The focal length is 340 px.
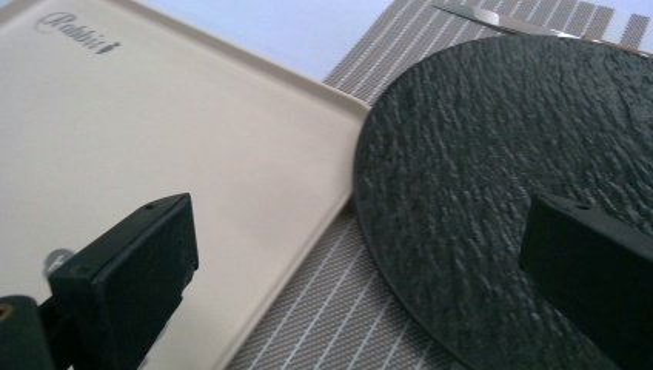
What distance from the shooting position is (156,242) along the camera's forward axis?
73 millimetres

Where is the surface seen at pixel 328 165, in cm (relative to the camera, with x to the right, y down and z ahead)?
(0.2, -1.2, 20.5)

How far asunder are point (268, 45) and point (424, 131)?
0.149 meters

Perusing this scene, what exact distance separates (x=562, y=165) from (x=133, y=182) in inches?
10.00

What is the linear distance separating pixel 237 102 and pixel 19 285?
0.545 feet

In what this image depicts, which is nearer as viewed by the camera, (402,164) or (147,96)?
(402,164)

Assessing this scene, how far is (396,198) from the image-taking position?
6.80 inches

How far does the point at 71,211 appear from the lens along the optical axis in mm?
205

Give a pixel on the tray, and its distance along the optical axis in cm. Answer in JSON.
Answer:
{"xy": [153, 116], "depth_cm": 23.6}

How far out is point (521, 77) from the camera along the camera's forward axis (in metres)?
0.206

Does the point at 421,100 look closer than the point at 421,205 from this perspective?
No

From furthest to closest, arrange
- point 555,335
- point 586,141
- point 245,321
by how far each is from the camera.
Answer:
1. point 586,141
2. point 245,321
3. point 555,335

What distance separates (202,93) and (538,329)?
243 millimetres

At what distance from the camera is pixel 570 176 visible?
7.03 inches

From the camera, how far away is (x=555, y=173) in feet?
0.591

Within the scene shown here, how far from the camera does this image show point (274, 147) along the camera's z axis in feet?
0.704

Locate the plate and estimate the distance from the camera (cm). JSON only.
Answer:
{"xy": [501, 154], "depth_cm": 18.8}

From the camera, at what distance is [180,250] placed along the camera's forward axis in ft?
0.273

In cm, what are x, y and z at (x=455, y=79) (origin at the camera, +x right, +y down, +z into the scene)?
(8.1, -6.6, 20.7)
